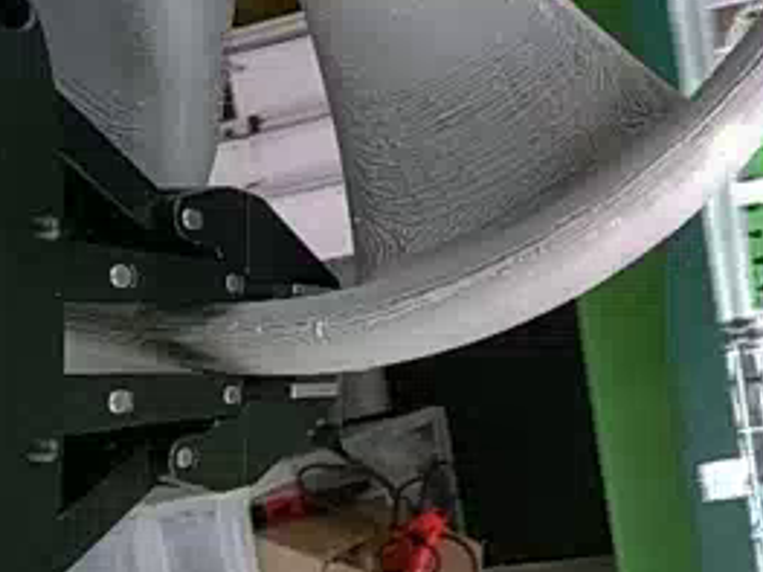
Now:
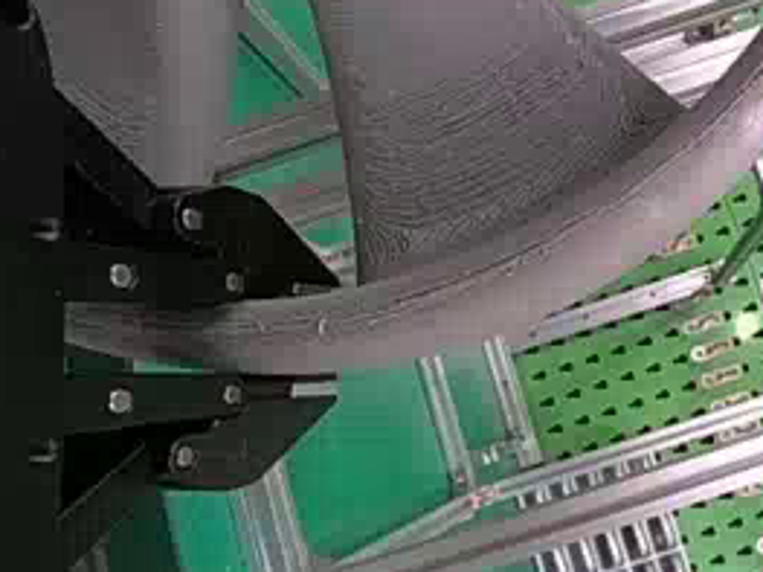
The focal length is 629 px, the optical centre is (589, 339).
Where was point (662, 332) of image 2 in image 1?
out of view
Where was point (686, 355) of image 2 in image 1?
out of view
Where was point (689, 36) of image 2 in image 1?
out of view
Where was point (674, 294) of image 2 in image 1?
out of view
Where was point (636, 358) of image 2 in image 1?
out of view
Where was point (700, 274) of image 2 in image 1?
out of view
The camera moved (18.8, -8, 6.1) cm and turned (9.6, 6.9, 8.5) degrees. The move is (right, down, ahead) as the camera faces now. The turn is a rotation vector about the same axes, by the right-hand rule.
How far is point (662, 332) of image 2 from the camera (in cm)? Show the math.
In image 1: out of view, so can't triangulate
Depth ≈ 113.4 cm
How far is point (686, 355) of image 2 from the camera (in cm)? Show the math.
In image 1: out of view, so can't triangulate
Depth ≈ 112.7 cm
